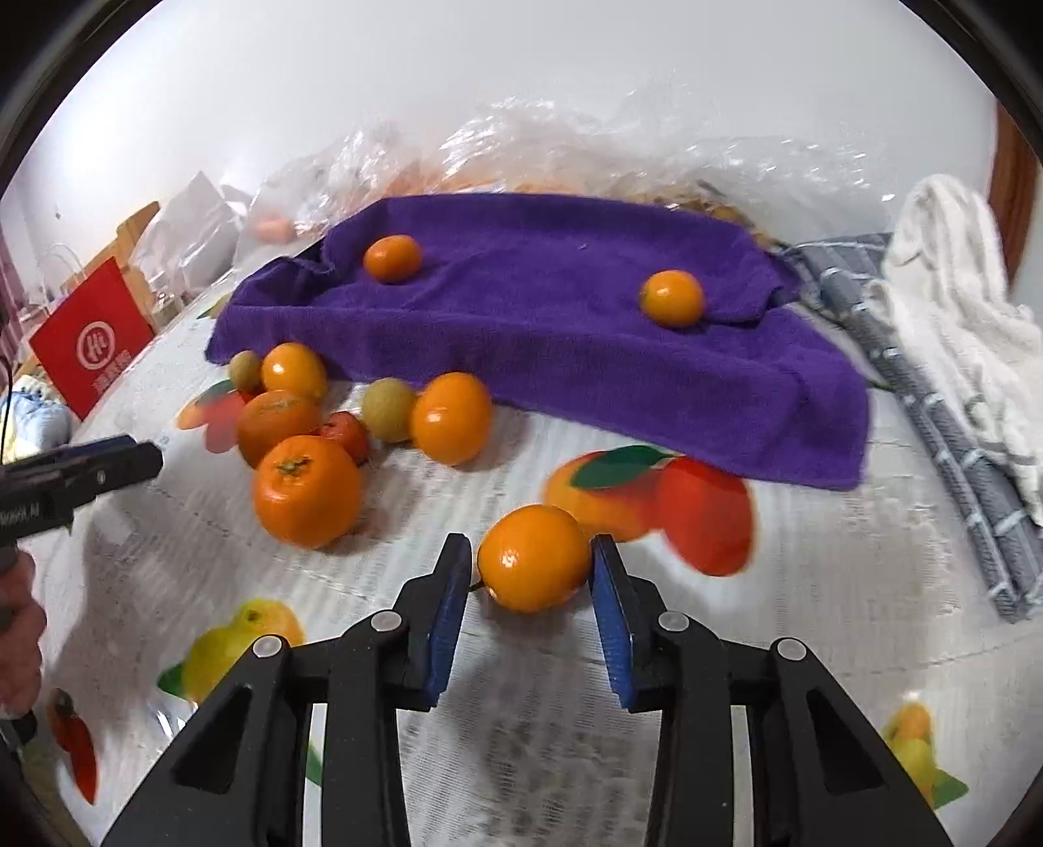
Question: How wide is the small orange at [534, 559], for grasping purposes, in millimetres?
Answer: 30 millimetres

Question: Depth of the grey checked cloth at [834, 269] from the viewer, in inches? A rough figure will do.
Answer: 9 inches

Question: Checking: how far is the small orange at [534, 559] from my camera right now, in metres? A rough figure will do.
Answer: 0.10 metres

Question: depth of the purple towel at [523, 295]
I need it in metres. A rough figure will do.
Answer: 0.23 metres

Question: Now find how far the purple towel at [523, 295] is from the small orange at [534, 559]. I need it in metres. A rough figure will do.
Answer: 0.18 metres

